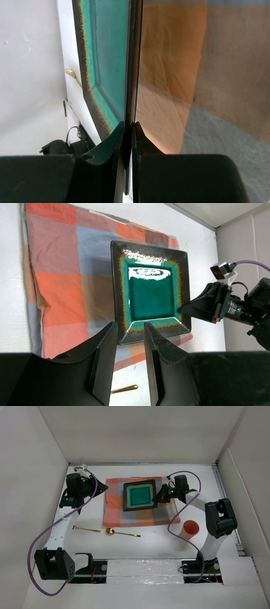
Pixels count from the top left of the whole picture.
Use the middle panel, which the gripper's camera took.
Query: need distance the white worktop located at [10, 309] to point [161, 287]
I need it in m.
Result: My estimate is 0.296 m.
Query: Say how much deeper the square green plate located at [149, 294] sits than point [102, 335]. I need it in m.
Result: I'd say 0.264 m.
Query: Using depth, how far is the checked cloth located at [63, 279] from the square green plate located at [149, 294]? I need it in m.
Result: Somewhere around 0.181 m.
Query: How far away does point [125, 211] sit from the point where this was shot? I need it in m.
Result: Somewhere near 0.449 m.
